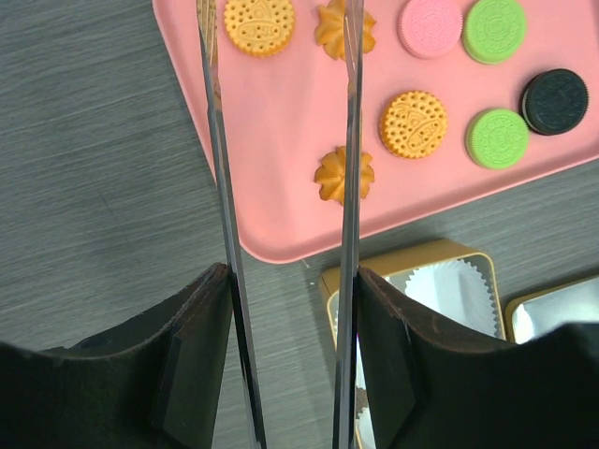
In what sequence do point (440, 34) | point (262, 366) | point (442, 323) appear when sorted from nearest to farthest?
point (442, 323), point (440, 34), point (262, 366)

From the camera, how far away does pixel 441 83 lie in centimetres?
26.6

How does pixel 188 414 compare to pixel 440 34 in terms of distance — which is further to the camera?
pixel 440 34

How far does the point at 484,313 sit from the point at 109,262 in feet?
0.914

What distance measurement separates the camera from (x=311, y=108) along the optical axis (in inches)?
10.36

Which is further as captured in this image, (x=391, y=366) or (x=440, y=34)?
(x=440, y=34)

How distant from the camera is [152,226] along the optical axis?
0.890ft

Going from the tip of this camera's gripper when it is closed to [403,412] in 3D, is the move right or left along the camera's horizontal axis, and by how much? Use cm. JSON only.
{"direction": "right", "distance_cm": 2.6}

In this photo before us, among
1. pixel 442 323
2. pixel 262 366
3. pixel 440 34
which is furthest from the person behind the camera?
pixel 262 366

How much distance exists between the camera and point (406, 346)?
0.079m

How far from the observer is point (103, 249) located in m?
0.272

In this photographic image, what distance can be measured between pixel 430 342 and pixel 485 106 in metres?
0.256

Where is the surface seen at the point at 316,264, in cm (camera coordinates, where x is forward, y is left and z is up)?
(28.3, -1.3, -2.9)

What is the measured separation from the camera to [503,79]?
268 millimetres

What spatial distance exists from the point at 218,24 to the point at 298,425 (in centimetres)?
31.3

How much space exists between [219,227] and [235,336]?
0.087 m

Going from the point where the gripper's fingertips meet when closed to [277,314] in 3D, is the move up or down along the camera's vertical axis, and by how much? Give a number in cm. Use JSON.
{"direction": "down", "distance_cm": 5.1}

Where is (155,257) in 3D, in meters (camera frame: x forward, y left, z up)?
(0.275, 0.108, -0.023)

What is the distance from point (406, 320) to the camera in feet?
0.287

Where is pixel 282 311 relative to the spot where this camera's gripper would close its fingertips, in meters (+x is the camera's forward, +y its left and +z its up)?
(0.138, 0.011, -0.048)

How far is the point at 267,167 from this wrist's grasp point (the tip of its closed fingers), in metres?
0.135

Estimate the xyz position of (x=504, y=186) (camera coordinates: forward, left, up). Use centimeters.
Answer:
(27.0, -15.1, 3.0)

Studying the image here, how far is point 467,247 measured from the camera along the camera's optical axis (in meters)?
0.252

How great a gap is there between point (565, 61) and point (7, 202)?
0.422 m

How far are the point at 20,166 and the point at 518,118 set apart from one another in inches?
14.21

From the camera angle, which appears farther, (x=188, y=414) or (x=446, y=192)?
(x=446, y=192)

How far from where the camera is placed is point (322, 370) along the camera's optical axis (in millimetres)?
297
